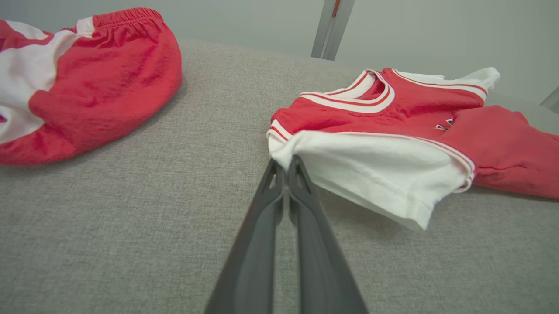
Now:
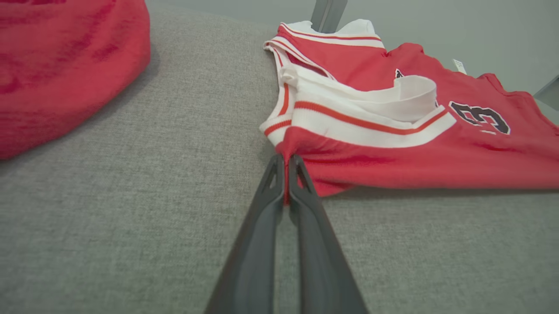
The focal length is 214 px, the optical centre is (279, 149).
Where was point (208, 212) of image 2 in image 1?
[223, 186]
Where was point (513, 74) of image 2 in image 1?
[518, 81]
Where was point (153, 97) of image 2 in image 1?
[183, 110]
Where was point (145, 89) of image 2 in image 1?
[177, 105]
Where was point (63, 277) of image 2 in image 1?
[127, 223]
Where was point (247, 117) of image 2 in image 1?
[252, 123]
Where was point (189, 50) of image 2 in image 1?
[208, 75]
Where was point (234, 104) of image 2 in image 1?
[243, 114]
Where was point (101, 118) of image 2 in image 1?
[148, 125]
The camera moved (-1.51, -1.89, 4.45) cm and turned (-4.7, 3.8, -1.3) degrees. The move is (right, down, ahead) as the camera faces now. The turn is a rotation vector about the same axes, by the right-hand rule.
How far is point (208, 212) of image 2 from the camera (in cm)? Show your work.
Match in image 1: (223, 186)
Lens distortion: small
Corrected for the turn = (223, 186) rotated by (4.7, -3.8, 1.3) degrees = (208, 167)
Shift in y = 167 − 212 = -45 px
Pixels from centre = 167 − 149 = 18 px
Depth = (focal length × move down − pixels from centre × move ahead) ÷ shift = (214 × (-1.89) − 18 × 4.45) ÷ (-45) = (-404.46 − 80.1) ÷ (-45) = -484.56 ÷ (-45) = 10.8 cm
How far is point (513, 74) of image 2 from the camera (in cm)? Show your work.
Match in image 1: (518, 81)
Lens distortion: too large to triangulate
Estimated depth ≈ 74.4 cm
